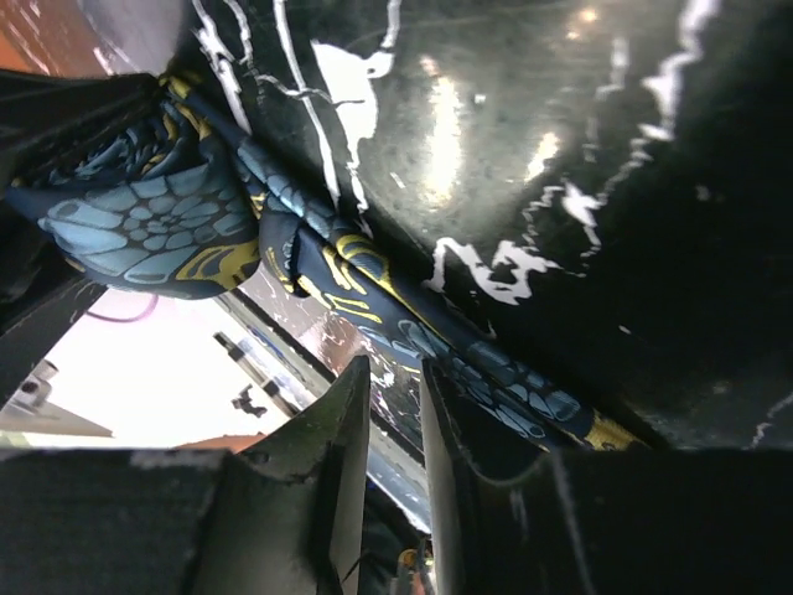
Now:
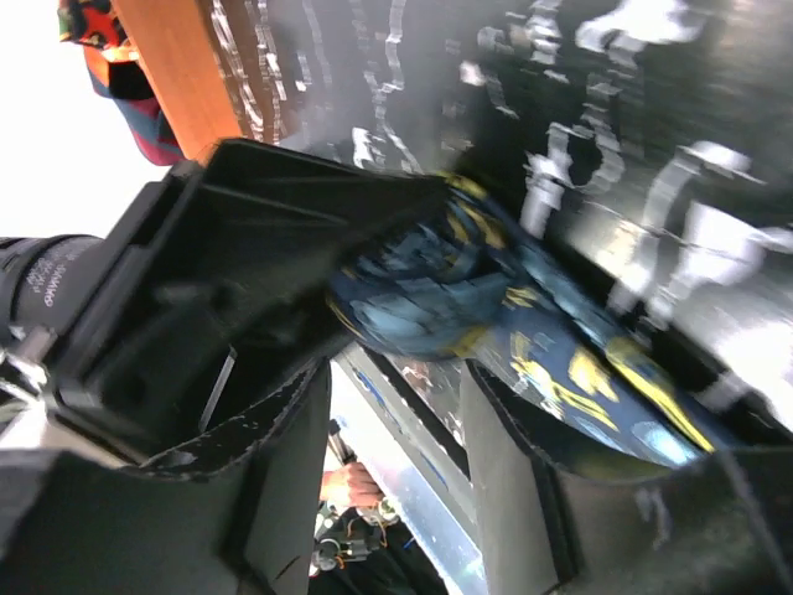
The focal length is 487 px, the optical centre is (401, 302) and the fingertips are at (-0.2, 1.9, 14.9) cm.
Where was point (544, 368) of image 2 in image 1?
[312, 281]
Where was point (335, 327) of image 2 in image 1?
[68, 270]
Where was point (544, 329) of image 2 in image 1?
[286, 239]
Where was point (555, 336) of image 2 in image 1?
[301, 243]
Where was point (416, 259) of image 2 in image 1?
[116, 165]
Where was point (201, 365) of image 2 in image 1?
out of view
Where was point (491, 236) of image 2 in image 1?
[203, 133]
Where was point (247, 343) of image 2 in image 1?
out of view
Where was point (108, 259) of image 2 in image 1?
out of view
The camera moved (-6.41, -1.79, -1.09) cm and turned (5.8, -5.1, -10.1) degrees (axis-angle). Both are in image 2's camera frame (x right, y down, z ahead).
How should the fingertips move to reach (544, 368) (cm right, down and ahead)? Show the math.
In image 1: (312, 281)
Lens distortion: small
Corrected for the turn = (312, 281) rotated by (-5.8, 5.1, 10.1) degrees = (357, 319)
Shift in x = 357 - 544 = -187 px
Pixels from centre = 357 - 401 = -44 px
Depth = (focal length * move right - pixels from centre * move ahead) / shift = (487 * (-6.41) - (-44) * (-1.09)) / (-187) = (-3121.67 - 47.96) / (-187) = -3169.63 / (-187) = 16.9 cm
Right of the camera = (x - centre x) * depth / focal length = (544 - 401) * 16.9 / 487 = 5.0 cm
Down from the camera = (y - centre y) * depth / focal length = (368 - 302) * 16.9 / 487 = 2.3 cm
Offset = (right, down, depth) - fingertips = (5.0, 2.3, 16.9) - (-0.2, 1.9, 14.9) = (5.2, 0.4, 2.0) cm
Between the fingers? no
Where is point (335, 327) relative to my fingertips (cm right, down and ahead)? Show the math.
In image 1: (68, 270)
Lens distortion: small
Corrected for the turn = (68, 270) rotated by (-5.8, 5.1, 10.1) degrees = (136, 269)
Shift in x = 136 - 335 = -199 px
Pixels from centre = 136 - 401 = -265 px
Depth = (focal length * move right - pixels from centre * move ahead) / shift = (487 * (-6.41) - (-265) * (-1.09)) / (-199) = (-3121.67 - 288.85) / (-199) = -3410.52 / (-199) = 17.1 cm
Right of the camera = (x - centre x) * depth / focal length = (335 - 401) * 17.1 / 487 = -2.3 cm
Down from the camera = (y - centre y) * depth / focal length = (327 - 302) * 17.1 / 487 = 0.9 cm
Offset = (right, down, depth) - fingertips = (-2.3, 0.9, 17.1) - (-0.2, 1.9, 14.9) = (-2.1, -1.0, 2.2) cm
Between the fingers? no
